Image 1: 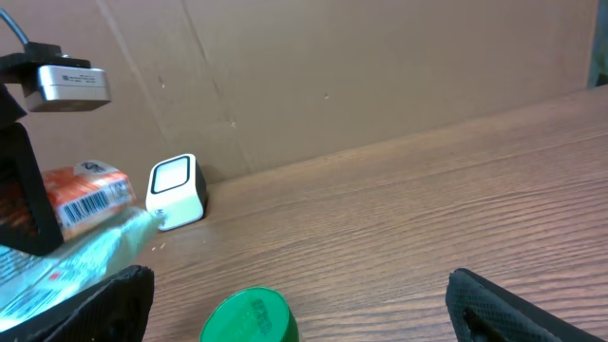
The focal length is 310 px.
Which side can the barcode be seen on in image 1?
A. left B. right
A

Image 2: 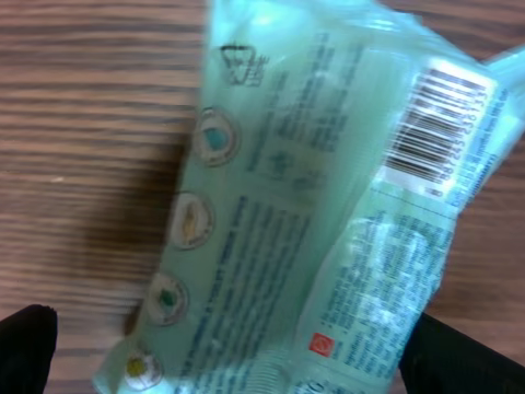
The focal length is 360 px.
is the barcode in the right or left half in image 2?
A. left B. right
B

